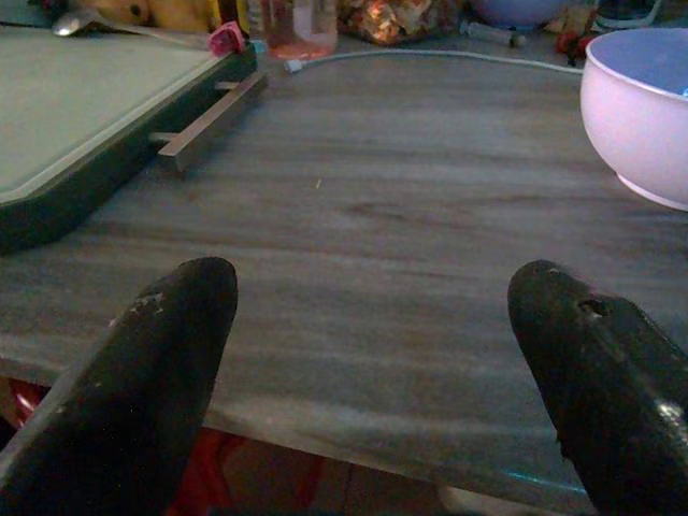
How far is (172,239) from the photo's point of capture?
0.201m

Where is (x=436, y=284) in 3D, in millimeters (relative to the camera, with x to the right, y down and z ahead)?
(37, 10, 179)

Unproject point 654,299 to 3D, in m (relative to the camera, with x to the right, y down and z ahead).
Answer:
(0.123, 0.016, 0.173)

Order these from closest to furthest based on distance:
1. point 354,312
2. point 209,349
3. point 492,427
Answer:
point 209,349 → point 492,427 → point 354,312

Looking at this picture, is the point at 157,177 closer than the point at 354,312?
No

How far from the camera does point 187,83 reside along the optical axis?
0.984ft

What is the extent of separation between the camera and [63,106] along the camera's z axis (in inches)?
10.54

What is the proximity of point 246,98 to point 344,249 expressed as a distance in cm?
17.0

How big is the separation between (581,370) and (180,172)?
22.9 cm

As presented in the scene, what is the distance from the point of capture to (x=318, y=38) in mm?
420

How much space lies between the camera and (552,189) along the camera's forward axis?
234mm

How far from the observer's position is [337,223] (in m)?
0.210

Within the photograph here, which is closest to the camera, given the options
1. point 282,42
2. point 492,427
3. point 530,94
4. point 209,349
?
point 209,349

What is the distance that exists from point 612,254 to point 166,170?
232mm

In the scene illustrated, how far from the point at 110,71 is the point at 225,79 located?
0.081 metres

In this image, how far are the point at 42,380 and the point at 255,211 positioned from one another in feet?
0.365

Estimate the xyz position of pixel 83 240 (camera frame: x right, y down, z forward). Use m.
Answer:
(-0.121, -0.009, 0.201)

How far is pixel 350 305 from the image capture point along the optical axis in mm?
170

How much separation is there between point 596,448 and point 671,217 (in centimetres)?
19.8

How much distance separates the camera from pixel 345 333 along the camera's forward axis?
16.0 cm

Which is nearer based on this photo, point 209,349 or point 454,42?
point 209,349

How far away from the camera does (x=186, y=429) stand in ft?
0.241

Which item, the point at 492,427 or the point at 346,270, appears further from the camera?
the point at 346,270
